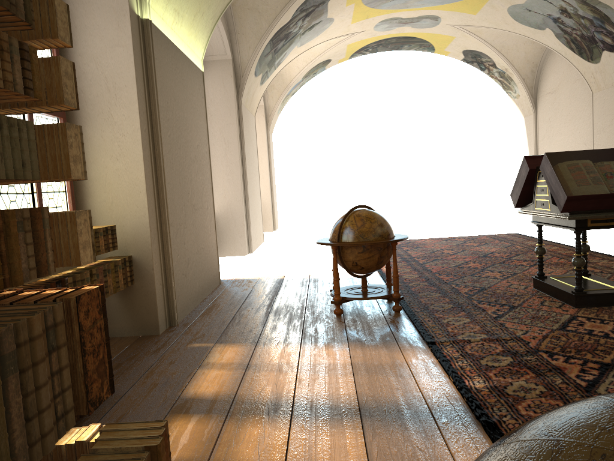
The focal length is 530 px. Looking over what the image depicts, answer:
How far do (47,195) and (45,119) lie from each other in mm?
871

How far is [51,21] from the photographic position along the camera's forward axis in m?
2.47

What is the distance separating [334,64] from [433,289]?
17282 millimetres

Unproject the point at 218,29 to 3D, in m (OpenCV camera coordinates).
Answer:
(-2.18, -5.21, 13.10)

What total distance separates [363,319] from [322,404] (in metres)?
2.69

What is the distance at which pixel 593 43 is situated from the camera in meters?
15.8

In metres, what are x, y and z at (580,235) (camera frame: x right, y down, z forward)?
(3.37, -0.08, 6.56)

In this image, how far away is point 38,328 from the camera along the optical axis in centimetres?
217

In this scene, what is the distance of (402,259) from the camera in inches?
462

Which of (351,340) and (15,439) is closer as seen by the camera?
(15,439)

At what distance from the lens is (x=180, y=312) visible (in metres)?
7.37

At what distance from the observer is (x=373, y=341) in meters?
5.83

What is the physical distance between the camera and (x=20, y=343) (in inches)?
81.1

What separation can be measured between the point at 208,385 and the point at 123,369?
115cm

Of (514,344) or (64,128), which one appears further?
(514,344)

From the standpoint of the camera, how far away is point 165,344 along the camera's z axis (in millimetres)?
6270

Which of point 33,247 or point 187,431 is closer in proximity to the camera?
point 33,247

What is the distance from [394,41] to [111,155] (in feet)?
59.2

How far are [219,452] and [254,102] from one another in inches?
571

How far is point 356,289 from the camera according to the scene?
7616mm

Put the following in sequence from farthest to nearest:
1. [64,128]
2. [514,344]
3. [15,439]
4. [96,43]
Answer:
[96,43], [514,344], [64,128], [15,439]

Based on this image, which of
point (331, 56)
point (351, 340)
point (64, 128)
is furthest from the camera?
point (331, 56)

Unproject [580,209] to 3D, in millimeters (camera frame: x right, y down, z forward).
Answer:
(3255, -380, 6336)
